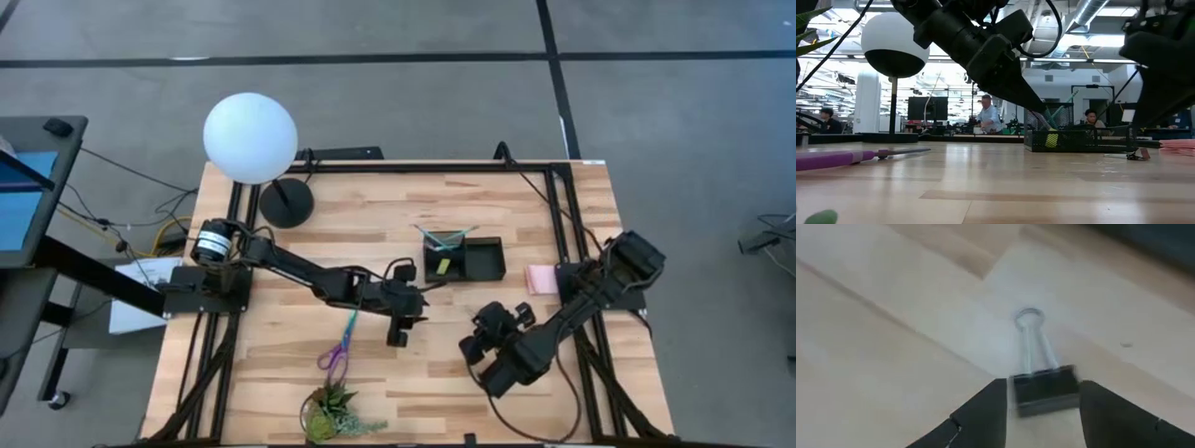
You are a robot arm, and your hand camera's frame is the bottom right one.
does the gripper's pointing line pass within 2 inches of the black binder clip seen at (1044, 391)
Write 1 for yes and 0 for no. 1
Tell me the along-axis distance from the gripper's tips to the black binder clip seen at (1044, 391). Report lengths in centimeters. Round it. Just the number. 4
